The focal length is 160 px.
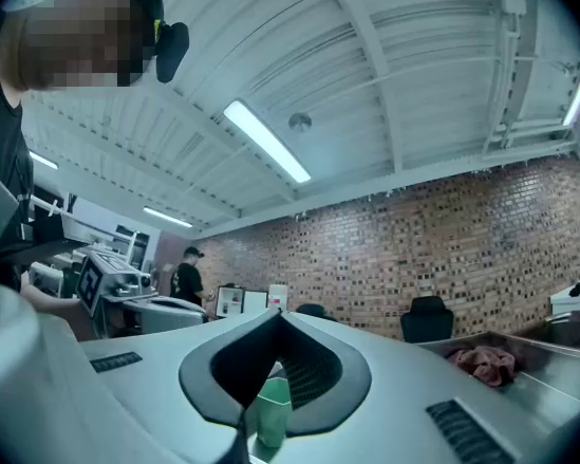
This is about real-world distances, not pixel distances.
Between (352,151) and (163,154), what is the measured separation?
4537mm

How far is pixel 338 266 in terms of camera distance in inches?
130.53

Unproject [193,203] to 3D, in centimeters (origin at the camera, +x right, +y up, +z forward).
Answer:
(-368.6, 109.0, 539.3)

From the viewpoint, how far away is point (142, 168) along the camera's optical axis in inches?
120.87

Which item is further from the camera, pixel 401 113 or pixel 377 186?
pixel 377 186

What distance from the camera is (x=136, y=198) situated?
471.7 centimetres

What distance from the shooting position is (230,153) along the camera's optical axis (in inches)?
112.54

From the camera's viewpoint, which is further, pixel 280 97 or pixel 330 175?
pixel 330 175

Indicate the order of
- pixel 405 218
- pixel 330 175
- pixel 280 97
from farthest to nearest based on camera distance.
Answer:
pixel 330 175 → pixel 405 218 → pixel 280 97

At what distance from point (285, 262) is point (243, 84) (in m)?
3.85

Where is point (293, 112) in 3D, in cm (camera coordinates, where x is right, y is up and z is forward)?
(9.5, 206.1, 235.0)

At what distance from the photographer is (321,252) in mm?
3637

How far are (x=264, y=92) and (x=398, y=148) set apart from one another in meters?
2.66

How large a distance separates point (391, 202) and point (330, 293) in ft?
7.63

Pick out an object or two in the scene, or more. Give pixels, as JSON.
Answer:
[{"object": "green cup", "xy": [273, 412]}]

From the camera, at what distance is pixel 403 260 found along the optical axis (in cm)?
267.3

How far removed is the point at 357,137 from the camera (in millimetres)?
2809

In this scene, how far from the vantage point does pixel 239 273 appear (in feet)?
15.91
